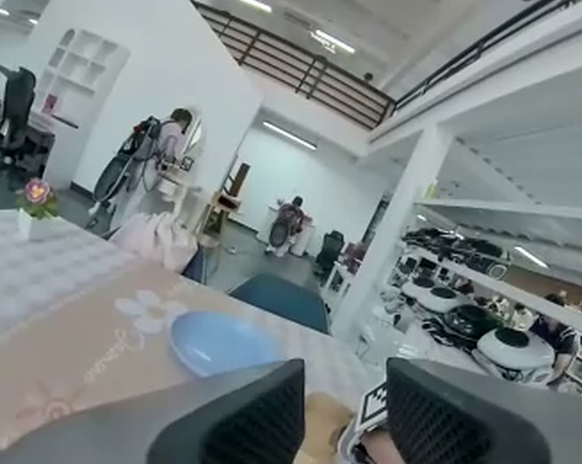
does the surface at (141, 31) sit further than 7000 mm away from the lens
no
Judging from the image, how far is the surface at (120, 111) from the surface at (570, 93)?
The distance is about 423.3 cm.
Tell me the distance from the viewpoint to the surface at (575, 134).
Depth: 138.0 cm.
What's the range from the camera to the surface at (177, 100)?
About 298.6 cm from the camera.
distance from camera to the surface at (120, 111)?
Close to 295.3 cm.
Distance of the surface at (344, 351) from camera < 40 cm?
no
